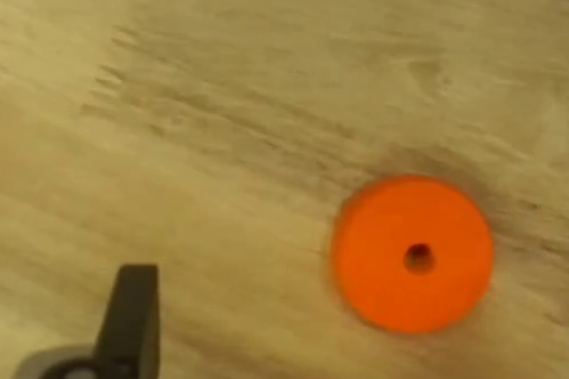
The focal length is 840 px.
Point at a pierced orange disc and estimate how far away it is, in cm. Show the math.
Pixel: (398, 244)
Endpoints: (329, 246), (493, 261)
Apparent size = sqrt((493 - 329)^2 + (261 - 246)^2) = 165 px
True size ≈ 3.8 cm
Depth = focal length * true size / apparent size = 840 * 3.8 / 165 = 19.3 cm
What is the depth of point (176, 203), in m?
0.20
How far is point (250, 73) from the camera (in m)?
0.19
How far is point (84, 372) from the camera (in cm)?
11.4
